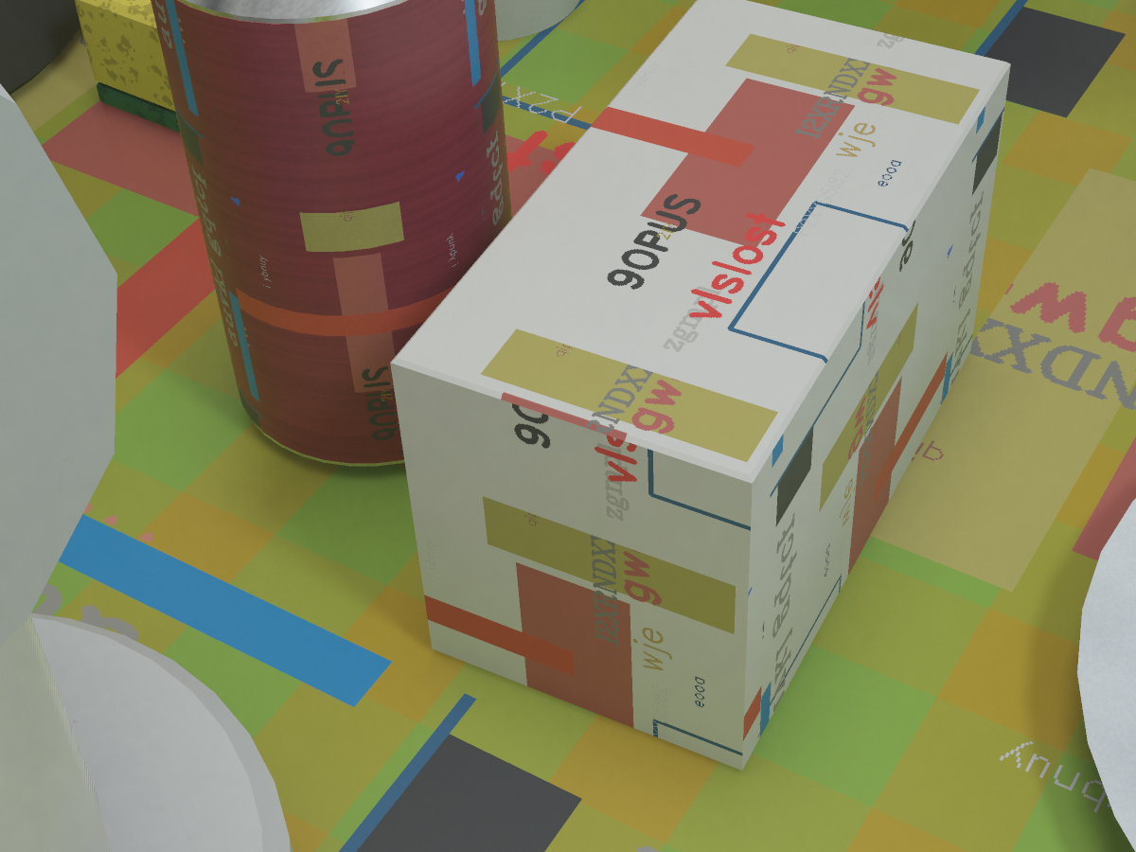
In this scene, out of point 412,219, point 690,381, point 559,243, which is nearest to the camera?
point 690,381

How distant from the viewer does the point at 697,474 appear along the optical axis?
1.031ft

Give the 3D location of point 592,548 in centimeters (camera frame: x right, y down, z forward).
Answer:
(0.4, 2.2, 34.1)

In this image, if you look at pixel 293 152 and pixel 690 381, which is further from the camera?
pixel 293 152

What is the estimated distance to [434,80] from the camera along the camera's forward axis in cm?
36.2

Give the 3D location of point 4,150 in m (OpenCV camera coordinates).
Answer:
(-0.052, -0.025, 0.177)

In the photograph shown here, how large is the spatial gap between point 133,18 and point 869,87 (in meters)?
0.212

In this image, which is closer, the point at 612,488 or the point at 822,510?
the point at 612,488

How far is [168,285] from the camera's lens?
0.476 meters

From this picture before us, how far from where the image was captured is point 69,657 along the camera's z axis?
347mm

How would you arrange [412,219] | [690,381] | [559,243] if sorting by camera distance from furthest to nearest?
1. [412,219]
2. [559,243]
3. [690,381]

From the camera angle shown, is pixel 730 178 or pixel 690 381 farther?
pixel 730 178

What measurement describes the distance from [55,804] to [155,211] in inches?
9.58

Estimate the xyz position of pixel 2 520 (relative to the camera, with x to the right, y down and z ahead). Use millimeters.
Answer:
(-60, 10, 203)

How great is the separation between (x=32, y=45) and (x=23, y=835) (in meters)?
0.316

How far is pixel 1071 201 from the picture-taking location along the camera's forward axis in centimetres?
48.4

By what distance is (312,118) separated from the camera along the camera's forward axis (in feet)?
1.172

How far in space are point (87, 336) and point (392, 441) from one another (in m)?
0.223

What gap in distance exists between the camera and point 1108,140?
50.1 centimetres

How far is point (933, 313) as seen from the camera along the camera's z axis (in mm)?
396

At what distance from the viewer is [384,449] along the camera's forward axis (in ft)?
1.373

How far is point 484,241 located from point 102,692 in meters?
0.122

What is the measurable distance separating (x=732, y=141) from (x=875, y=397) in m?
0.057
